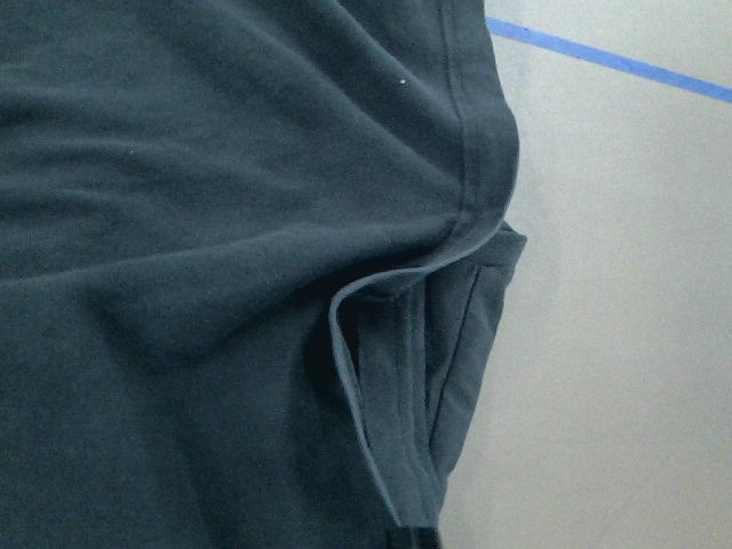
the spot at (253, 446) or the spot at (359, 79) nearer to camera
=> The spot at (253, 446) is nearer.
Estimate the camera's range to the spot at (305, 511). Round it.
=> It's 7 inches away.
The spot at (253, 446) from the spot at (353, 153), distance? Round it.
=> Around 5 inches.
I'd like to know the distance between the spot at (284, 223) and the spot at (502, 383). Round it.
=> Straight line: 4 inches.
